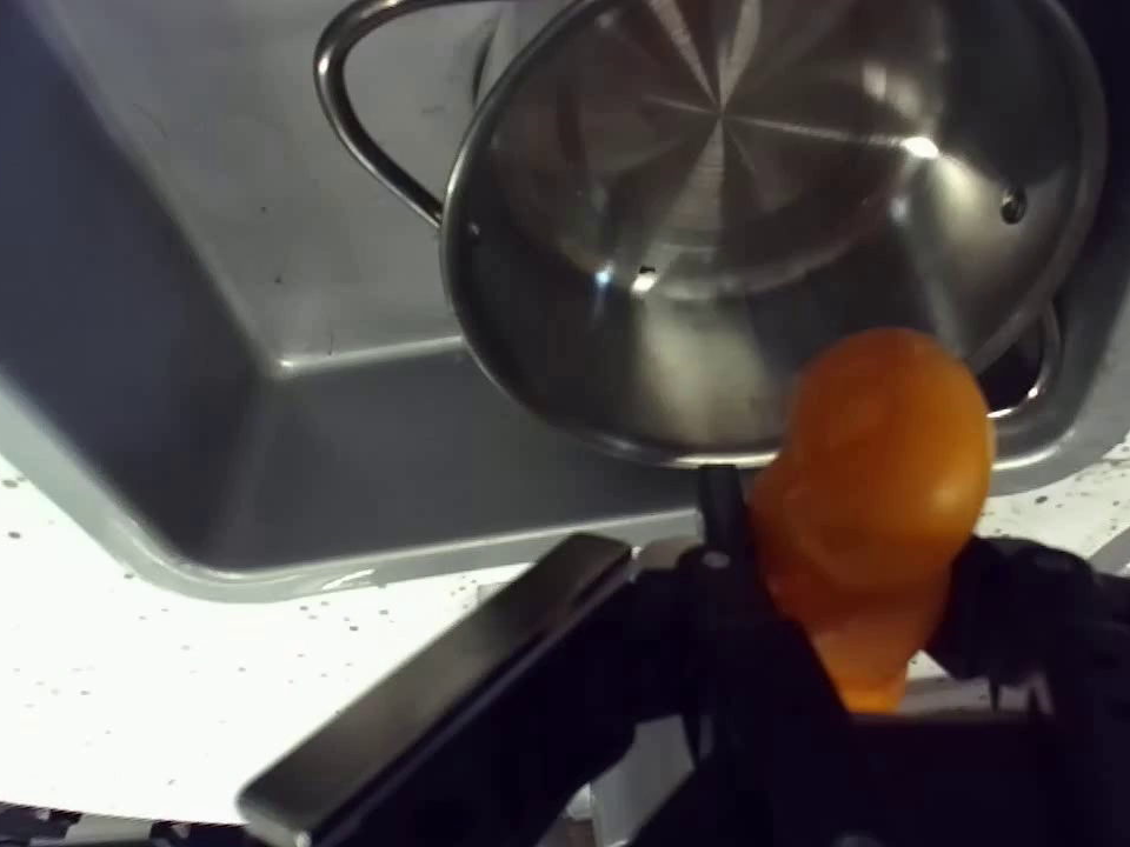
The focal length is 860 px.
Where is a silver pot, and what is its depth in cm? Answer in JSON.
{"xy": [903, 172], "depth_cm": 19.4}
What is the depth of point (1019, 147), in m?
0.171
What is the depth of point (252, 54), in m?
0.185
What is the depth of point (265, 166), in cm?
20.7
